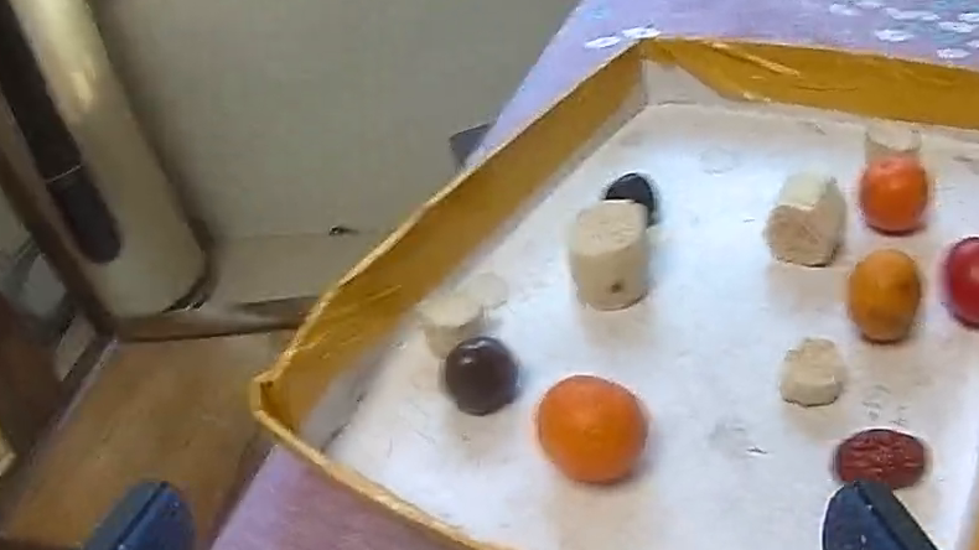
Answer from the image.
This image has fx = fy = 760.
Input: Tell me the distance between the camera and the small orange fruit at (589, 419). I need it in metres. Roughly is fine.
Output: roughly 0.22 metres
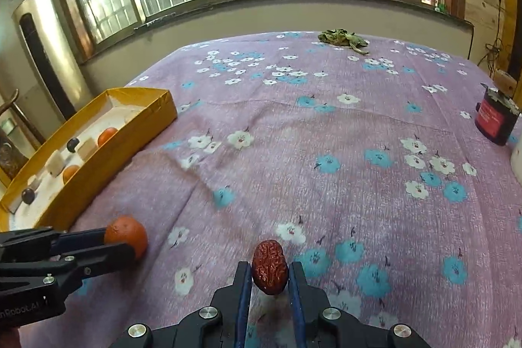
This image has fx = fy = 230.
Input: Tell me the distance between the camera and the wrinkled red date at (269, 267). I need it in metres. Roughly is fine.
Output: roughly 0.12 metres
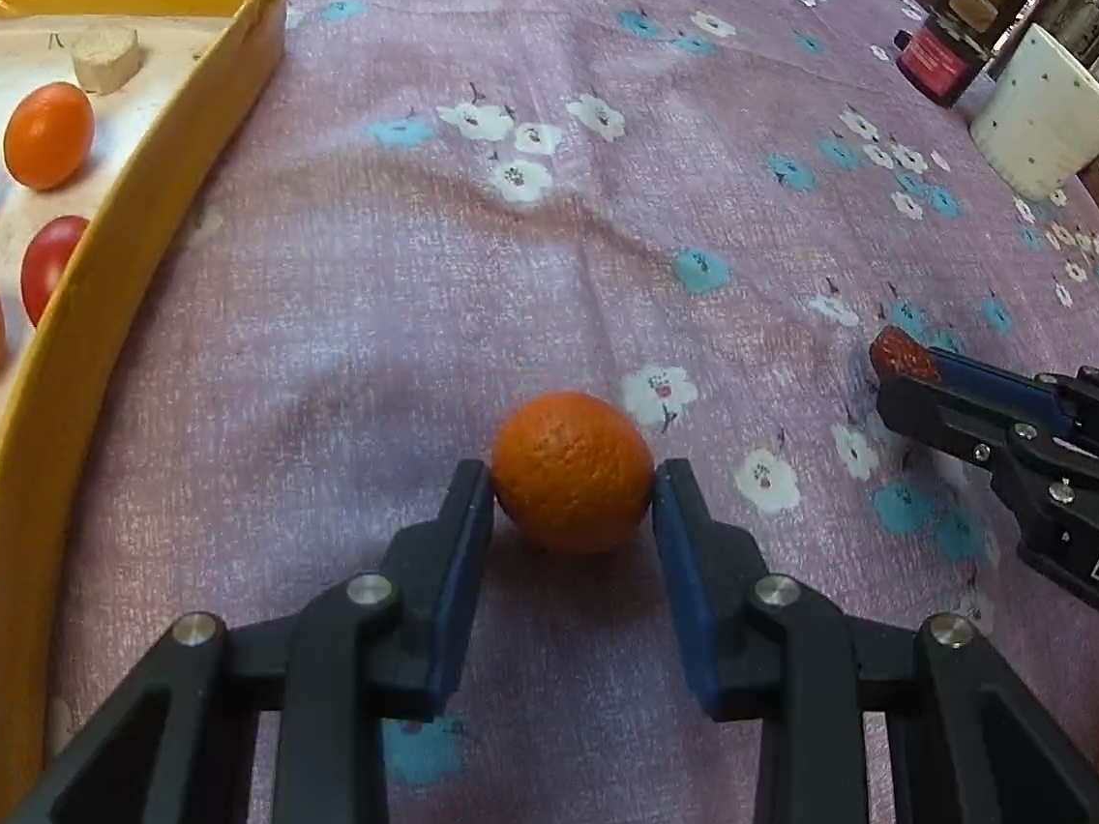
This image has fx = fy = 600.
Input: Tell me the distance between the camera and the orange at (570, 461). I need it in metres. Roughly is fine.
Output: roughly 0.11 metres
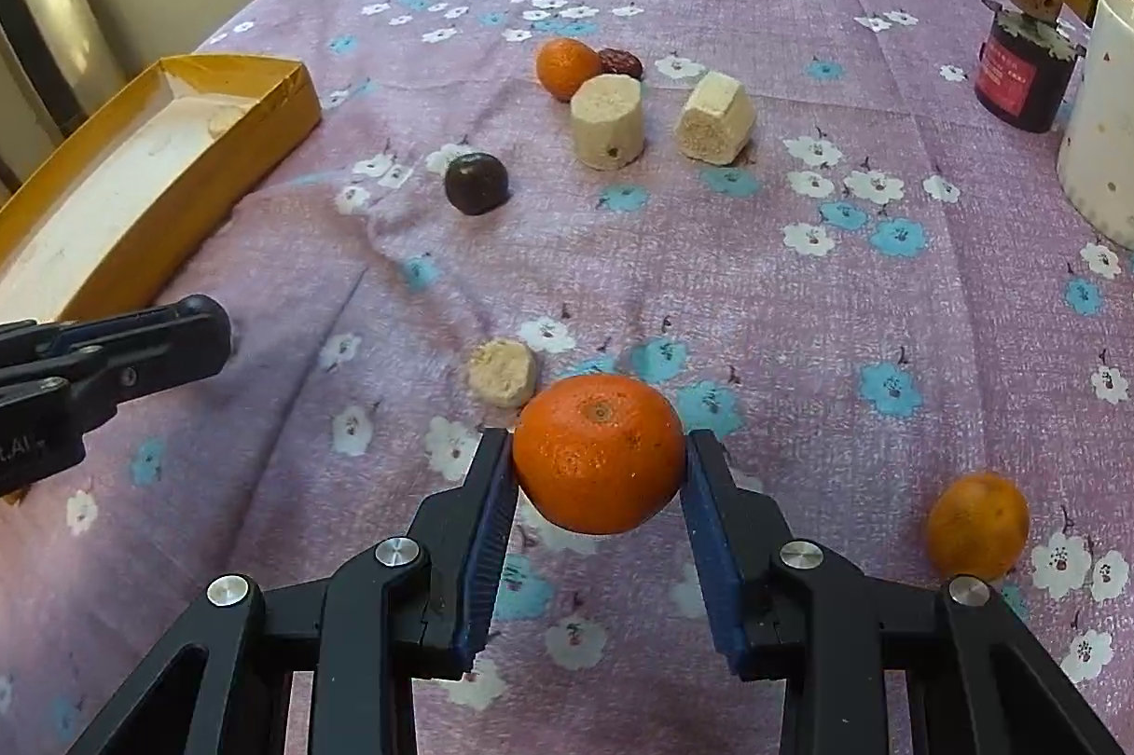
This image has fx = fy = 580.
Input: Tell me the distance between the camera and the small orange at (598, 446). I need it in metres. Roughly is fine.
Output: roughly 0.10 metres
